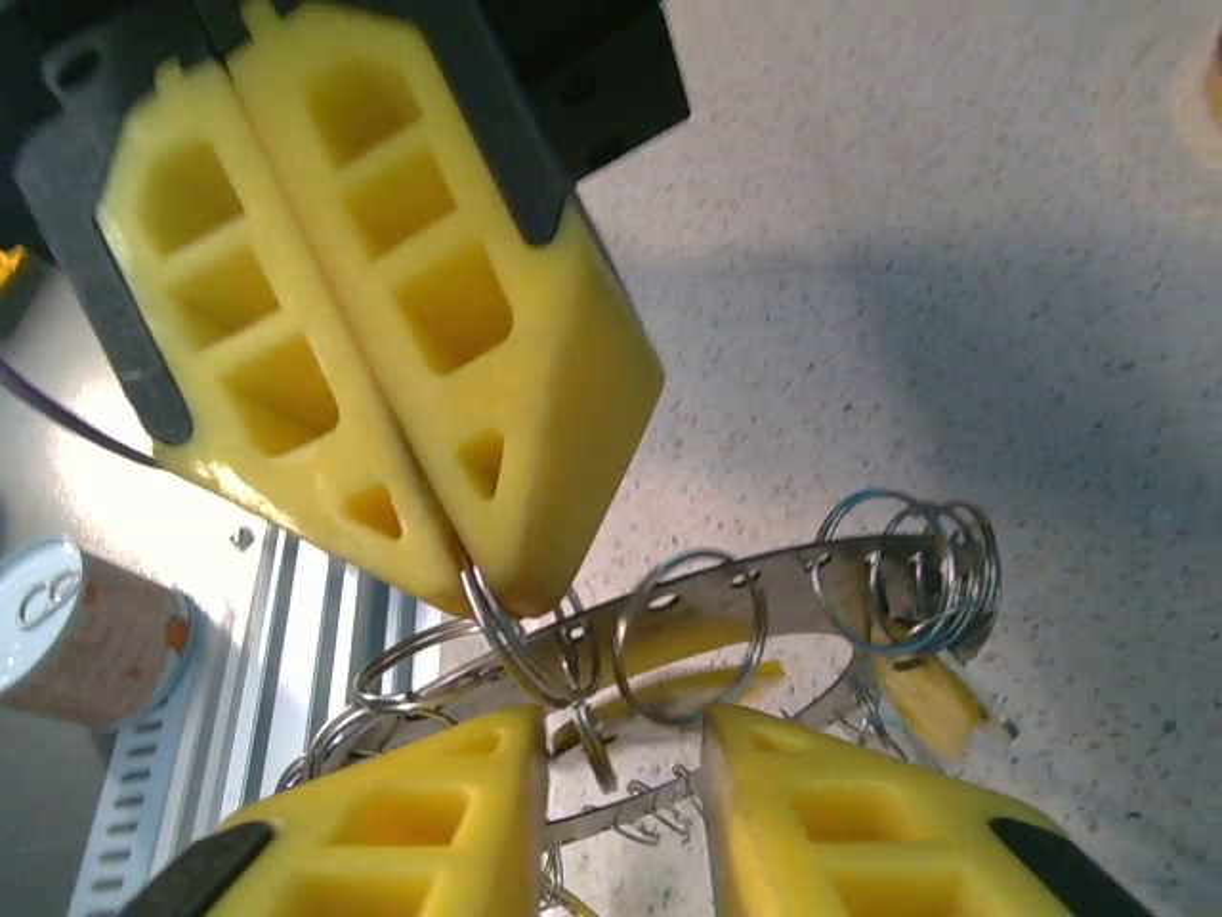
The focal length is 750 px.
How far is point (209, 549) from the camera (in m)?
0.398
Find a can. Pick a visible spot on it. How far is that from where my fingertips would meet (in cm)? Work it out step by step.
Where the fingertips would meet: at (625, 743), depth ≈ 9.3 cm
Can: at (96, 639), depth ≈ 32.0 cm
Forward = object depth - fingertip depth = 32.0 - 9.3 = 22.7 cm
Right of the fingertips ≈ -22.5 cm
Down from the fingertips ≈ 4.0 cm
Total distance = sqrt(forward^2 + right^2 + down^2) = sqrt(22.7^2 + (-22.5)^2 + 4.0^2) = 32.2 cm
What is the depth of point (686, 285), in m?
0.383
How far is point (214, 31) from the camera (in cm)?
7.9
